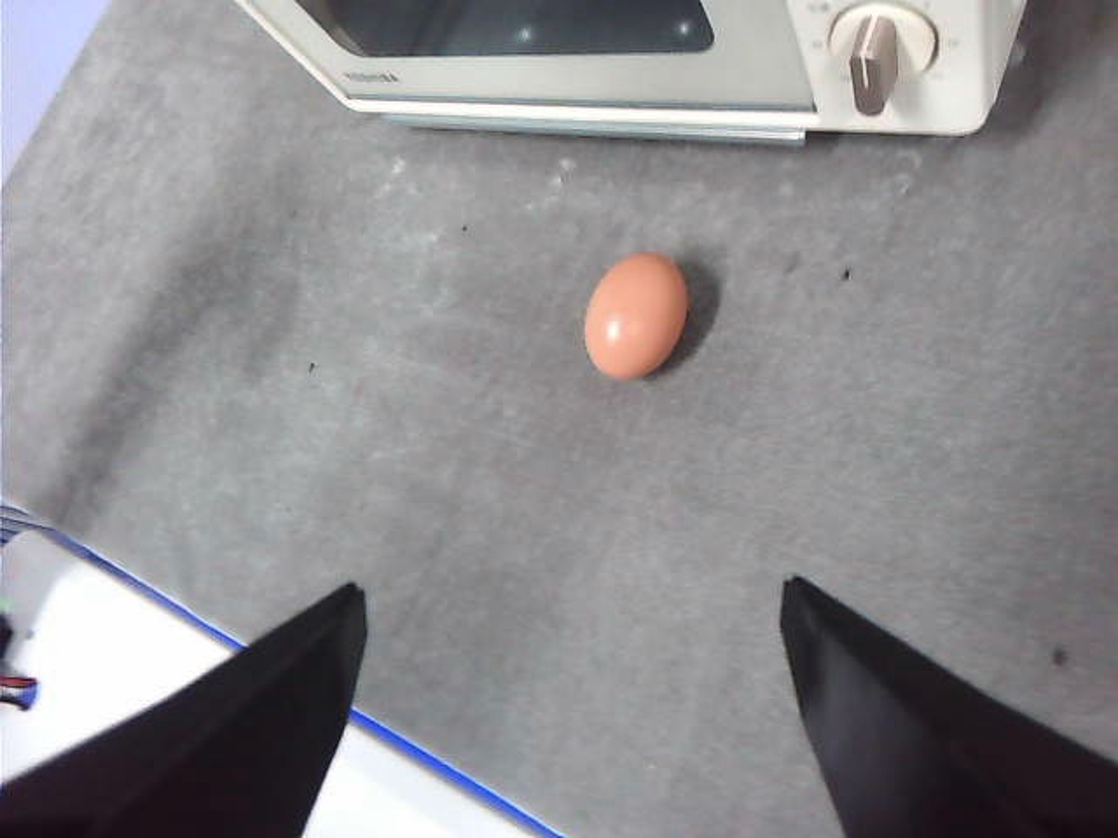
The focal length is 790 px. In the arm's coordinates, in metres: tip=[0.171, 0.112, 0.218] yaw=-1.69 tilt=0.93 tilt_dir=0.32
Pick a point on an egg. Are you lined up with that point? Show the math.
Egg: at (638, 304)
Where the gripper would land if lowered straight down: (844, 712)
Gap right in the picture ≈ -0.053 m
Gap up in the picture ≈ 0.160 m
Picture right, in the arm's axes = (cos(yaw), sin(yaw)) = (cos(-1.69), sin(-1.69)) = (-0.119, -0.993)
Picture up, in the arm's axes = (-sin(yaw), cos(yaw)) = (0.993, -0.119)
Move = gap right × picture right + gap up × picture up = -0.053 × (-0.119, -0.993) + 0.160 × (0.993, -0.119) = (0.165, 0.034) m
Goal = tip + move = (0.171, 0.112) + (0.165, 0.034) = (0.336, 0.146) m
Distance to move = √(0.165² + 0.034²) = 0.168 m
Lined up (within 0.02 m)? 0.168 ≥ 0.02, so no
